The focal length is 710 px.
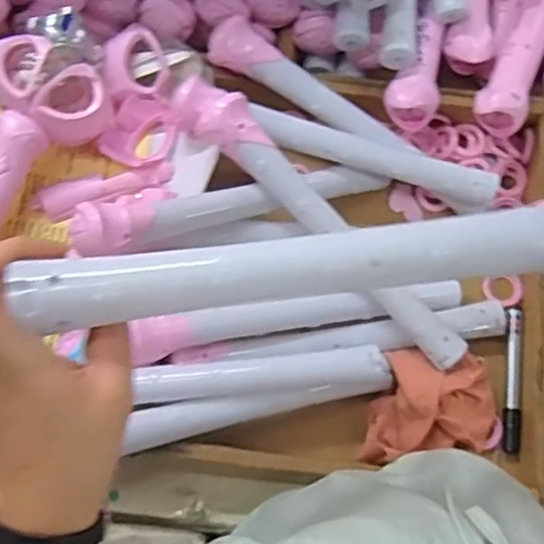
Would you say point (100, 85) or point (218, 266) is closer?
point (218, 266)

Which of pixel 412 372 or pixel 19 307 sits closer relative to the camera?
pixel 19 307

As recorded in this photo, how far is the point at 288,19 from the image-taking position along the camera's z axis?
2.278 feet

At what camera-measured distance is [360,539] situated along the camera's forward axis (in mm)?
299

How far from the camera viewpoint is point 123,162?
0.68m

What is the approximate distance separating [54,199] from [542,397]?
0.48 metres

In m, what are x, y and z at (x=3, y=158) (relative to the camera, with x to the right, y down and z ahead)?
(-0.233, -0.099, 0.620)

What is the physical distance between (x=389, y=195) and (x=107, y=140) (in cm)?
28.5

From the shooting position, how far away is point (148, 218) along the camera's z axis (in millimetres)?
589

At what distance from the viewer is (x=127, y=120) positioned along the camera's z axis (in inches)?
27.13

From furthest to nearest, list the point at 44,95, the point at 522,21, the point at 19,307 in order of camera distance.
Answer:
1. the point at 522,21
2. the point at 44,95
3. the point at 19,307

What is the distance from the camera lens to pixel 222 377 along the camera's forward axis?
59.4 cm

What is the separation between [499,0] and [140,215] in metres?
0.44

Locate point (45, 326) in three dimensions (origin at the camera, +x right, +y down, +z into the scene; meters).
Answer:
(-0.095, 0.023, 0.301)

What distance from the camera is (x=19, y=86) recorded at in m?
0.63

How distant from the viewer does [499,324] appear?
25.42 inches

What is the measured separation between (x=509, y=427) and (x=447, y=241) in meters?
0.39

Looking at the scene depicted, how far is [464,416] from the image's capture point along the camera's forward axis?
24.57 inches

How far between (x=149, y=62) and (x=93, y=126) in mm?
86

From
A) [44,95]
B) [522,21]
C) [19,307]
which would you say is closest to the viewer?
[19,307]

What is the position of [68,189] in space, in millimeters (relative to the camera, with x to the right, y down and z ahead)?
(-190, -77, 666)

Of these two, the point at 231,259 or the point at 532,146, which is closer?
the point at 231,259

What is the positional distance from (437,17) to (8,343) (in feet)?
1.81
